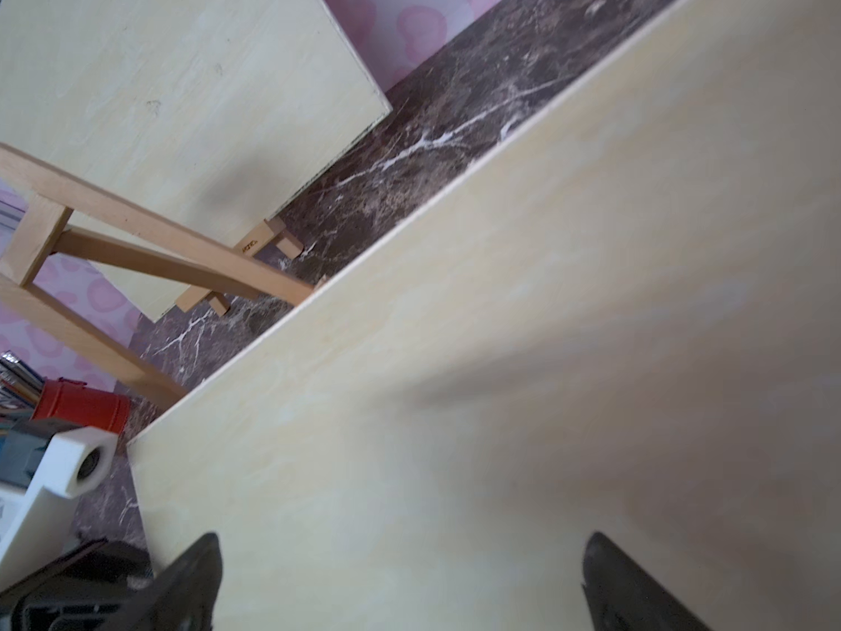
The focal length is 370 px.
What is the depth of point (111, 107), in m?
0.39
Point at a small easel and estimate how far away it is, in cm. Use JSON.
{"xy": [230, 272], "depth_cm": 30.0}
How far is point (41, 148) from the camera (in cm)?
43.0
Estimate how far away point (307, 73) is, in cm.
34.0
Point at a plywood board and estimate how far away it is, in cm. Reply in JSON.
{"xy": [186, 82], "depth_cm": 36.4}
